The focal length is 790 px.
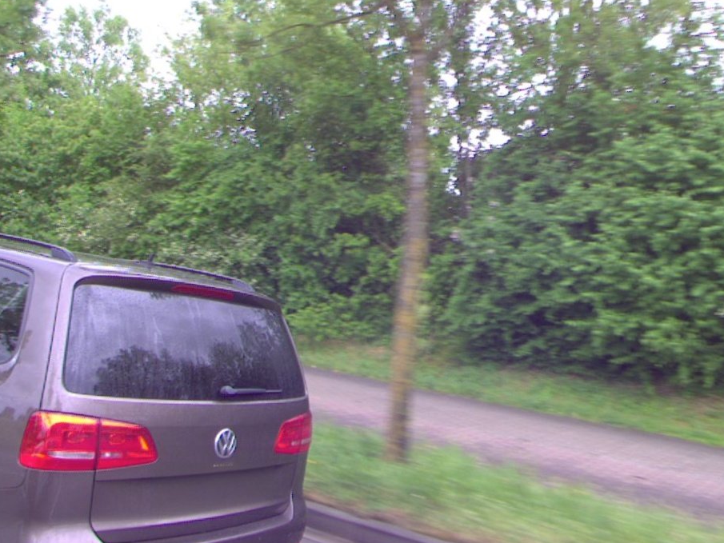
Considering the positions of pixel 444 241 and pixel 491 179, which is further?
pixel 491 179

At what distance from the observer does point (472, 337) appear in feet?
46.2

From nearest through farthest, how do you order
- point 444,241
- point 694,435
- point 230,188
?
1. point 694,435
2. point 444,241
3. point 230,188

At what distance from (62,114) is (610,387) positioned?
765 inches

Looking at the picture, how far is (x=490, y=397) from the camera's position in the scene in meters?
12.1

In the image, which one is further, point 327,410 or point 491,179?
point 491,179

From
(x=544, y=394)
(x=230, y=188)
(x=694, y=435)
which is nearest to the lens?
(x=694, y=435)

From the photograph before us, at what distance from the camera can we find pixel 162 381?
2.64 meters

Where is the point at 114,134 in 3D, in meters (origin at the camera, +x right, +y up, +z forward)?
(-6.36, 3.38, 21.38)

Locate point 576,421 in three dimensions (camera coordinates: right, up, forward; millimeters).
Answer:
(3067, -2062, 10945)

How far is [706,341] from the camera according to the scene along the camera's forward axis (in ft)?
38.6

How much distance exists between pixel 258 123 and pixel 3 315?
51.2ft

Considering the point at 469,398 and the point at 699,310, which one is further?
the point at 469,398

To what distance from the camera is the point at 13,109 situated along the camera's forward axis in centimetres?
2453

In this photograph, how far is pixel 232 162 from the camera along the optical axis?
18.2 metres

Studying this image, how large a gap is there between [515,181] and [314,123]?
4.82 meters

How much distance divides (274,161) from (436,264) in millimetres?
5022

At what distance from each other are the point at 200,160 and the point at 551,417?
11094 millimetres

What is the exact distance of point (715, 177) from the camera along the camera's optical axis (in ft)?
37.7

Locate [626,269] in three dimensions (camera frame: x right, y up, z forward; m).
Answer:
(3.97, 0.03, 11.57)

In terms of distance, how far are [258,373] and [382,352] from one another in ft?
37.1

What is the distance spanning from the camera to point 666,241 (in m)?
11.3

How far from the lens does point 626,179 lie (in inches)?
485
